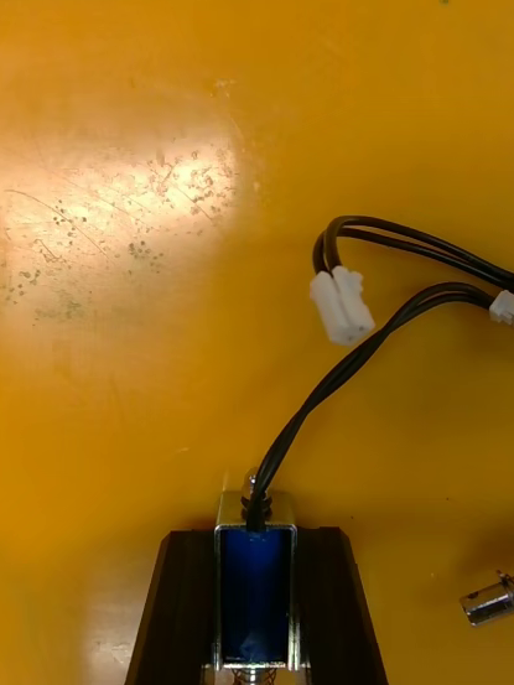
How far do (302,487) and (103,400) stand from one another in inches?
1.82

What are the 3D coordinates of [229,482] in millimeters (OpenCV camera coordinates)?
(-6, 30, 106)

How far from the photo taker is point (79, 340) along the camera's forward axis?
0.102 metres

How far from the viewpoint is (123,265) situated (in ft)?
0.325

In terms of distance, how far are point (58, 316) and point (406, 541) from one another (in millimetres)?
88

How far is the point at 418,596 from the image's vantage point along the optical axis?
0.357 feet

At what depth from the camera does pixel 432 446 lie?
103 millimetres

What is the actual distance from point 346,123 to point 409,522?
84 millimetres

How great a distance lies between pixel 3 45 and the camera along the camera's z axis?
3.65 inches

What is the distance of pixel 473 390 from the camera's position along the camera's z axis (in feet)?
0.331

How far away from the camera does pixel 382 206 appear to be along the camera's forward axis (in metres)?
0.095

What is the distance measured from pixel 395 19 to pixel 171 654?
0.116m

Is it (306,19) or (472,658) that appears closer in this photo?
(306,19)

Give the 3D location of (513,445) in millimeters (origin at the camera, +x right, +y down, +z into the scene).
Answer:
(54, 21, 103)

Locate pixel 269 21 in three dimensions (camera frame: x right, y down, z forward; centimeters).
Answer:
(0.2, -6.2, 9.1)

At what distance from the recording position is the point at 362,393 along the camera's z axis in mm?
102

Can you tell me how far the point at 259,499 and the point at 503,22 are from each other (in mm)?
104

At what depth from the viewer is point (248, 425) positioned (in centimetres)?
10.3

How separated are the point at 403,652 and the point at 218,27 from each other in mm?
138
